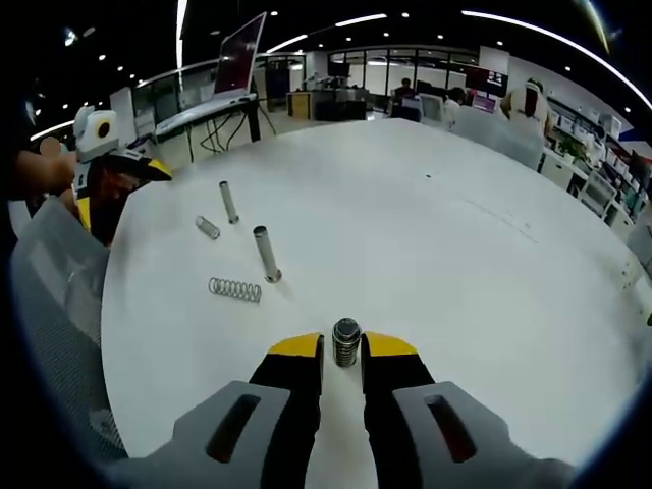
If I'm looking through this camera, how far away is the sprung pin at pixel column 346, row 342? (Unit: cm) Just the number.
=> 11.1
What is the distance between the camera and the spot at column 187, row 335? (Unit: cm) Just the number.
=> 14.5
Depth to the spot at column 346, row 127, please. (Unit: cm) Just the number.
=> 70.4
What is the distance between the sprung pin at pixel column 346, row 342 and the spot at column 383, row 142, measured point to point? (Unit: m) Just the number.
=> 0.582
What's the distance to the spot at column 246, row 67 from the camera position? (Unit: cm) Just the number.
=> 37.6
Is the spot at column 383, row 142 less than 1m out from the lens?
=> Yes
